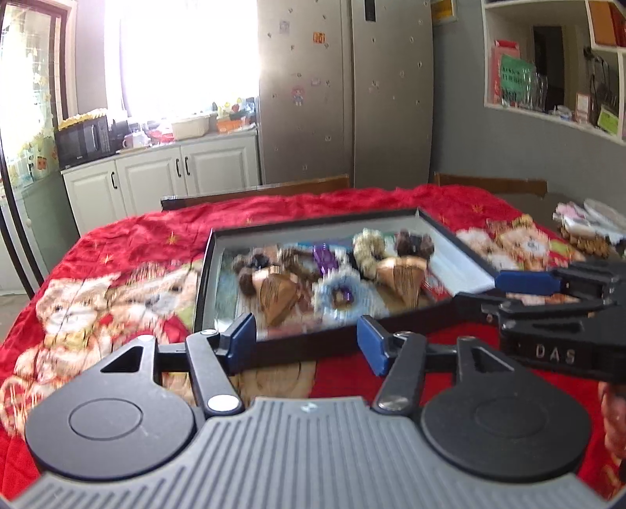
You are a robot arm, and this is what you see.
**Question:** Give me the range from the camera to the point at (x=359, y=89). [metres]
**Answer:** Estimated at 1.239 metres.

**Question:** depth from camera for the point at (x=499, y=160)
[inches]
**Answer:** Around 42.2 inches.

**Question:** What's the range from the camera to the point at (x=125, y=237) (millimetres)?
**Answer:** 457 millimetres.

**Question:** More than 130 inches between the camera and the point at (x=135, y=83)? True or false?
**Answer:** False

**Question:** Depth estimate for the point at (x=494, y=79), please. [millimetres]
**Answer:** It's roughly 951 millimetres from the lens.

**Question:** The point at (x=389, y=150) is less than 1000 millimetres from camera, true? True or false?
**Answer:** False

